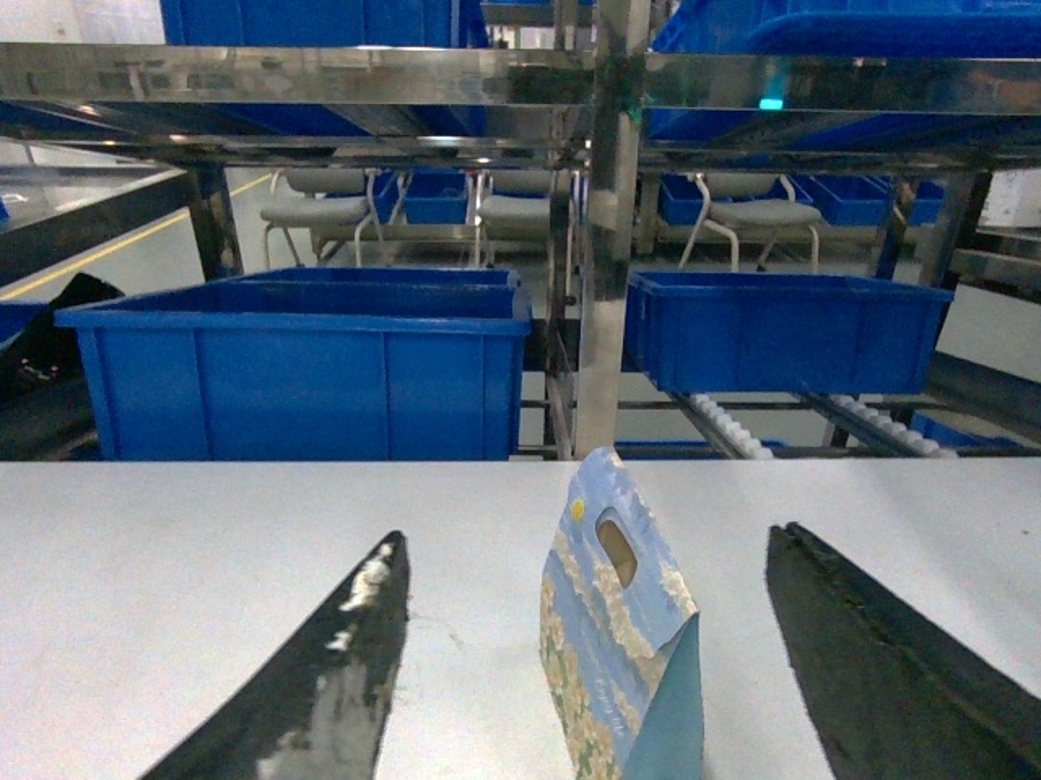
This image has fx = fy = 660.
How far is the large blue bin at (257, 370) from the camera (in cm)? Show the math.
True span ≈ 44.4 cm
Endpoints: (85, 370), (521, 370)
Apparent span = 521 - 85 = 436 px
Depth = focal length * true span / apparent span = 660 * 44.4 / 436 = 67.2 cm
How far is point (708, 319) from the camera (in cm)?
101.8
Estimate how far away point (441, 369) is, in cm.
66.6
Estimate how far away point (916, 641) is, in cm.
7.3
